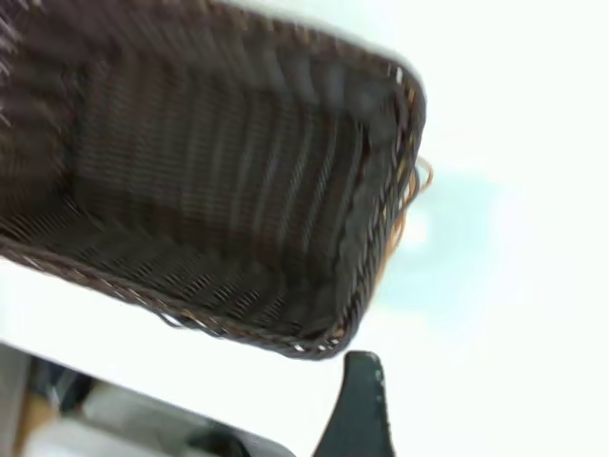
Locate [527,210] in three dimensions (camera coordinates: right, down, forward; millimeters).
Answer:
(189, -19, 484)

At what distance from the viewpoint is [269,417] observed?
1.731 feet

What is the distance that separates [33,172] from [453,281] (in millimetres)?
364

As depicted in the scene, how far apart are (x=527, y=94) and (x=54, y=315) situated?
461 millimetres

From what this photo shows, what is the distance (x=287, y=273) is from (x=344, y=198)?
0.081 meters

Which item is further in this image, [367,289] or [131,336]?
[131,336]

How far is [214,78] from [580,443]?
0.437 m

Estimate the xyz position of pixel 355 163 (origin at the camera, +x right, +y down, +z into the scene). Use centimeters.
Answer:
(4.6, -5.8, 47.9)

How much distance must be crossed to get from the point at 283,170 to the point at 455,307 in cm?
18.8

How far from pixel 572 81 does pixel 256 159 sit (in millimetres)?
263

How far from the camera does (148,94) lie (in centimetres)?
49.8

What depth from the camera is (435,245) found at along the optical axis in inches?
19.51

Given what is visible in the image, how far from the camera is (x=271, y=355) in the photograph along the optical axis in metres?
0.522

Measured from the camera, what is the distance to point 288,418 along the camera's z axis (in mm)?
525

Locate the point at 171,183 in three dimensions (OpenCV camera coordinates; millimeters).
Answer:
(-111, -44, 505)

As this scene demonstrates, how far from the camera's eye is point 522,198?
48.3 centimetres

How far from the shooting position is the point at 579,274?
0.485 m

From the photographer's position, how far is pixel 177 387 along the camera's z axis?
53.8 centimetres

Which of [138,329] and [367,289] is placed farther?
[138,329]

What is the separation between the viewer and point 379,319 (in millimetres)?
508
